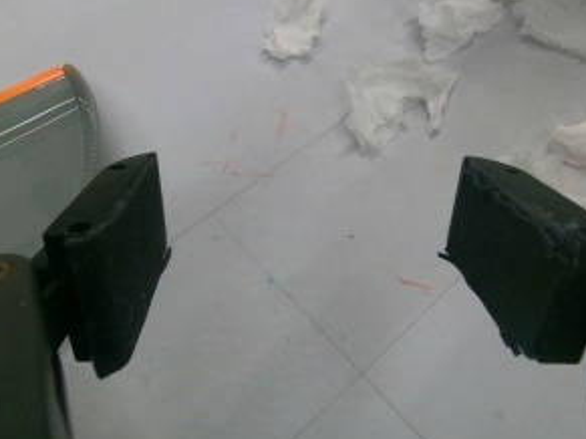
the surface at (x=137, y=413) distance from viewpoint = 14.9 centimetres
Distance (the surface at (x=512, y=315), the surface at (x=137, y=413)) = 12.6 centimetres
nearest pick (the surface at (x=39, y=97), the surface at (x=512, y=315)) = the surface at (x=512, y=315)
depth at the surface at (x=359, y=307) = 16.9 centimetres
